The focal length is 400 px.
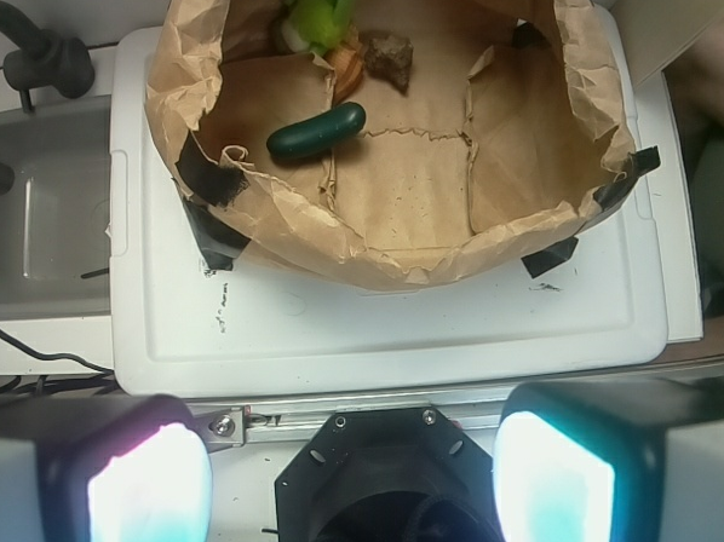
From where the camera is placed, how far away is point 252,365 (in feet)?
0.92

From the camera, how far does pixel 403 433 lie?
0.869 feet

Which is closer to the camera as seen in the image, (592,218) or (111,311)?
(592,218)

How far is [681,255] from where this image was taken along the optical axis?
1.004ft

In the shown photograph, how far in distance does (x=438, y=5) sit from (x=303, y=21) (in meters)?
0.11

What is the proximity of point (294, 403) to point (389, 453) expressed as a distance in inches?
2.90

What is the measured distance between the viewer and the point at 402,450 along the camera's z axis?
0.25 metres

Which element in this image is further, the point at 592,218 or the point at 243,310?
the point at 243,310

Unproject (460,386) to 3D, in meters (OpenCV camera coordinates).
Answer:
(0.071, 0.083, 0.288)

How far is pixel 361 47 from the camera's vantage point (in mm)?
294

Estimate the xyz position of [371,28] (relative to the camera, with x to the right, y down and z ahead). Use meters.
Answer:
(0.008, -0.186, 0.303)

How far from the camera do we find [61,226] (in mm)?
365

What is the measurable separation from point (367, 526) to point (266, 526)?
5.30 inches

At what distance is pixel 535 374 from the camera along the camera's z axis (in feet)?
0.96

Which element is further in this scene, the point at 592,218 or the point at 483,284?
the point at 483,284

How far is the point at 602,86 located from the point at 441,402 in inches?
8.40

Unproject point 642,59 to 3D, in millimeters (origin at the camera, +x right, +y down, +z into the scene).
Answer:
(215, -161, 296)

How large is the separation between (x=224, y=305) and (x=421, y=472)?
0.17 meters

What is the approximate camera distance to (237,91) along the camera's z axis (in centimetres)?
29.7

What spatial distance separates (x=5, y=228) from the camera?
0.35m

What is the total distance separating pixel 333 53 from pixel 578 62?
6.23 inches
